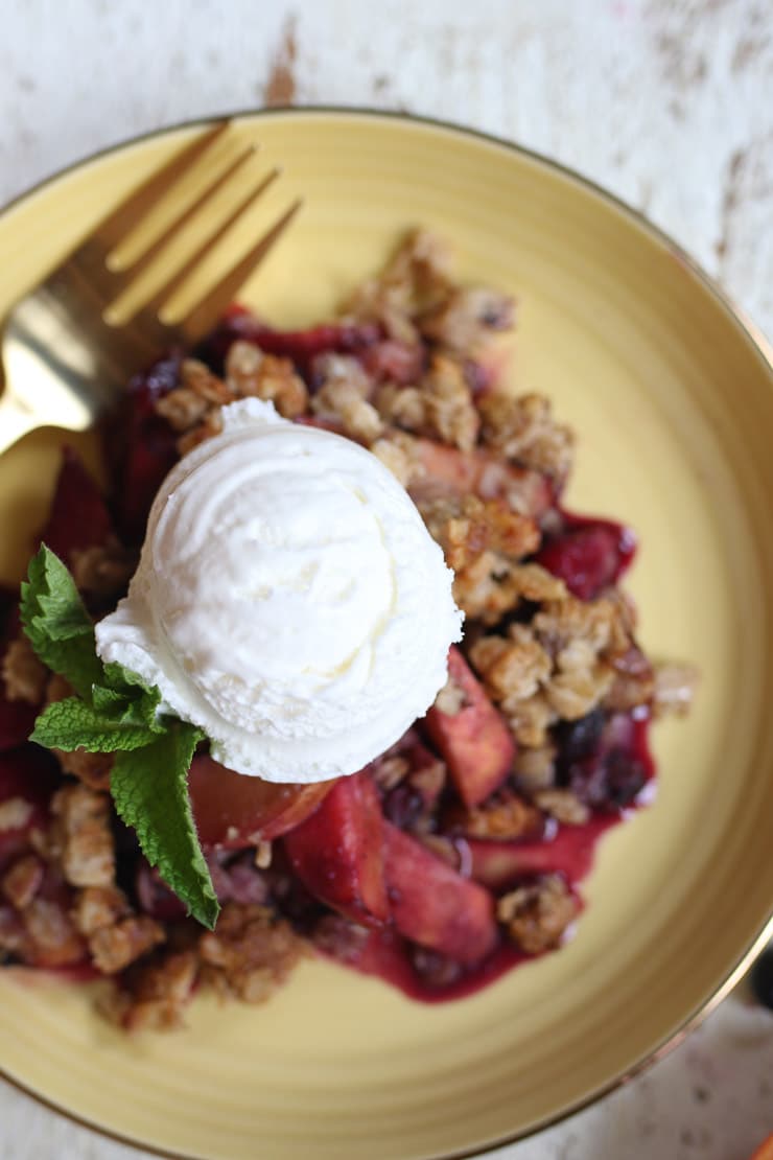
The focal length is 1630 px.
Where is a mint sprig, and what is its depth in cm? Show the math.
Location: (118, 732)
Opposite edges: (31, 561), (215, 920)
Span in the image = √((215 − 31)² + (920 − 561)²) = 403 px
Actual span ≈ 6.8 cm
Depth = focal length × actual span ÷ span in the image = 1630 × 6.8 ÷ 403 = 27.5 cm
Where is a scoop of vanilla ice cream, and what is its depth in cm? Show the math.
Location: (287, 601)
Opposite edges: (225, 410), (340, 775)
Span in the image = √((340 − 225)² + (775 − 410)²) = 383 px
Actual span ≈ 6.2 cm
Depth = focal length × actual span ÷ span in the image = 1630 × 6.2 ÷ 383 = 26.4 cm
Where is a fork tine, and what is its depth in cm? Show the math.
Location: (204, 249)
Opposite edges: (143, 316), (277, 169)
Span in the image = √((277 − 143)² + (316 − 169)²) = 199 px
Actual span ≈ 4.0 cm
Depth = focal length × actual span ÷ span in the image = 1630 × 4.0 ÷ 199 = 32.8 cm
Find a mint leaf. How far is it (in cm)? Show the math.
Location: (166, 815)
Opposite edges: (147, 746), (210, 929)
Span in the image = √((210 − 147)² + (929 − 746)²) = 194 px
Actual span ≈ 3.3 cm
Depth = focal length × actual span ÷ span in the image = 1630 × 3.3 ÷ 194 = 27.7 cm
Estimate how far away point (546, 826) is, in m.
0.336
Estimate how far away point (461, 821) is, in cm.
33.0
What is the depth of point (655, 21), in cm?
36.7
